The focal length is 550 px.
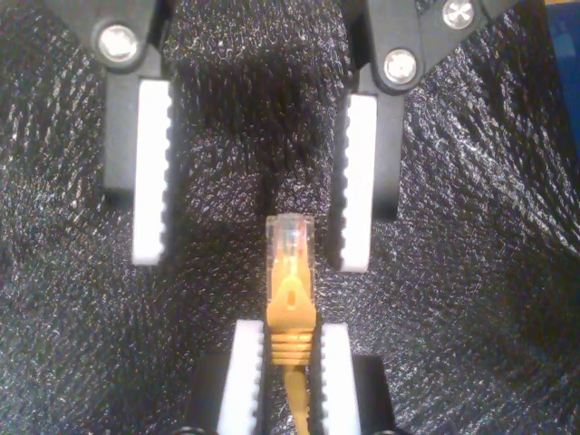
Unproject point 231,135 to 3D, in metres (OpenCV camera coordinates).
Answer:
(-0.053, -0.066, 0.453)

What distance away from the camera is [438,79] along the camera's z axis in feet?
1.546

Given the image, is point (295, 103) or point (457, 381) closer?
point (457, 381)

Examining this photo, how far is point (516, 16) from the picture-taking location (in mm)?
487

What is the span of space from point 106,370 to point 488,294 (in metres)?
0.299

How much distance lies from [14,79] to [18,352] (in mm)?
216

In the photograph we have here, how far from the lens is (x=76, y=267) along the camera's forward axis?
42.7 cm

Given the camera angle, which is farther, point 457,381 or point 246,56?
point 246,56

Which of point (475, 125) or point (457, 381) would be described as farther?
point (475, 125)

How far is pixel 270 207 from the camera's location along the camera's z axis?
1.457 feet

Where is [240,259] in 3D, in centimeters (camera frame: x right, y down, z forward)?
(-4.4, 3.5, 43.5)

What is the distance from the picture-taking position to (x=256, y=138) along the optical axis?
453 millimetres

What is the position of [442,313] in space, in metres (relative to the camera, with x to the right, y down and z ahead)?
(0.115, 0.077, 0.435)

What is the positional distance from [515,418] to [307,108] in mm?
290

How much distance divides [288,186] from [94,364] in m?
0.200

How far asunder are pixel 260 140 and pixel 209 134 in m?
0.042

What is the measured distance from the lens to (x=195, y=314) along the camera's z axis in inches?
16.68

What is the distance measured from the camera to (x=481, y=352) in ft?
1.407

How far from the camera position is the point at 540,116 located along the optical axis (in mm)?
474

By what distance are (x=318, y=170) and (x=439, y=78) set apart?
132 mm

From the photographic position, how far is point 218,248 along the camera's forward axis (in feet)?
1.428
